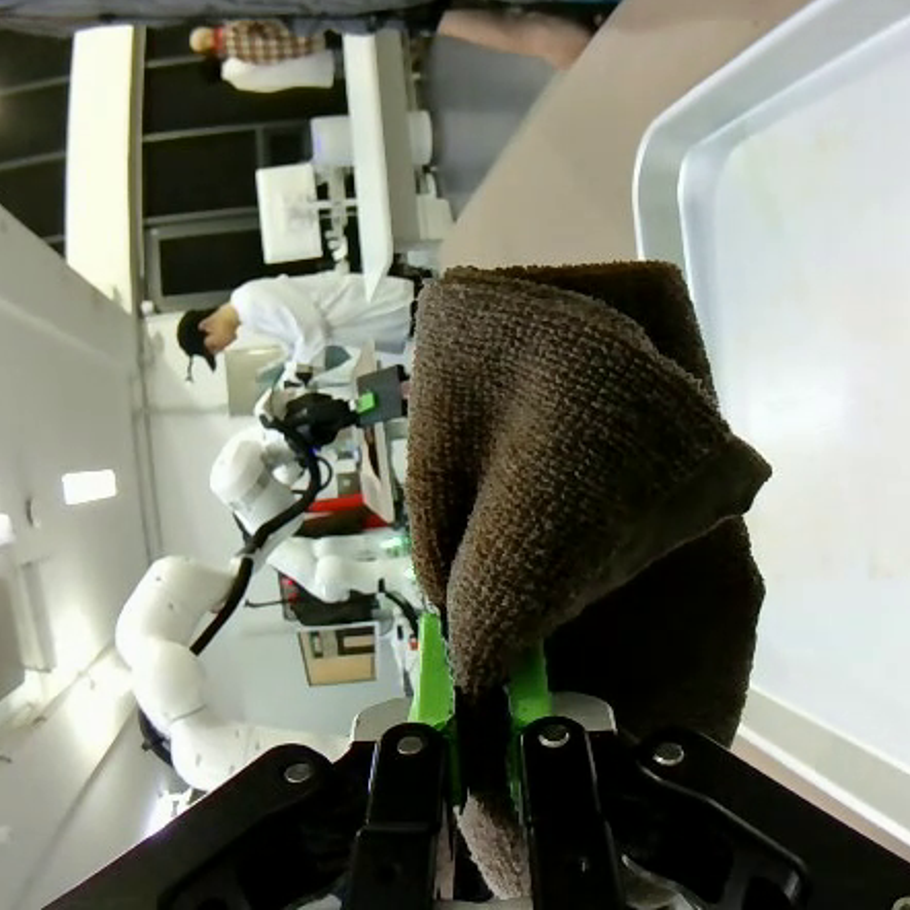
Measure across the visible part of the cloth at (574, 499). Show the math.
Physical span ≈ 6.7 cm
Edge pixels: (408, 495), (747, 504)
Apparent span = √((747 - 408)² + (504 - 495)²) = 339 px
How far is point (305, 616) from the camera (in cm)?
321.9
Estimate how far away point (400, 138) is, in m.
1.923
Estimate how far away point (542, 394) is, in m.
0.130
